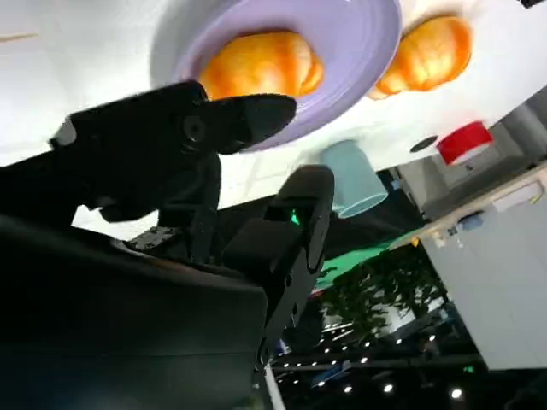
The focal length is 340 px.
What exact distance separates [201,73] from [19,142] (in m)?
0.14

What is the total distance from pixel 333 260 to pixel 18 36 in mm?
871

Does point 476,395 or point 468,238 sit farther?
point 476,395

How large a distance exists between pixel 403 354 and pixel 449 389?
1.716 ft

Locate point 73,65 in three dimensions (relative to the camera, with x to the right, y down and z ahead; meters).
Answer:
(-0.123, -0.089, 0.204)

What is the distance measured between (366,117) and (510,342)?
266.5 cm

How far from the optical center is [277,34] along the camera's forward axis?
22.8cm

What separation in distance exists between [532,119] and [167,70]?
2.03m

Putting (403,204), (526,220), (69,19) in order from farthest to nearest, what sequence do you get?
(526,220) → (403,204) → (69,19)

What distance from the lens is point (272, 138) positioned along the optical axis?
35.3 cm

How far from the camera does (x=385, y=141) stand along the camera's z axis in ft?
1.82

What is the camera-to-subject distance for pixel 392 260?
3307 millimetres

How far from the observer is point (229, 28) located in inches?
8.66

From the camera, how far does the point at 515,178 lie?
1.68m

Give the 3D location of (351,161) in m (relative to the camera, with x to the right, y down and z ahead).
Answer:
(0.111, -0.068, 0.478)

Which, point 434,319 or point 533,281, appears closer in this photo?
point 533,281

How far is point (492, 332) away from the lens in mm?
2419

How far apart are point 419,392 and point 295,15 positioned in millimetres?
4225

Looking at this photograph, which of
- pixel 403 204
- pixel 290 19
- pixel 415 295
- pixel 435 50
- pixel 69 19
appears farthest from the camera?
pixel 415 295

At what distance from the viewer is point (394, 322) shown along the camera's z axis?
3353mm

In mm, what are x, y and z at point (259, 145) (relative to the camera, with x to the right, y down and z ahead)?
(-15, -65, 347)

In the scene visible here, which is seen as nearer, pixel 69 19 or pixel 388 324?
pixel 69 19

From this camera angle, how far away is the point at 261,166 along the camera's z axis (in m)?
0.46
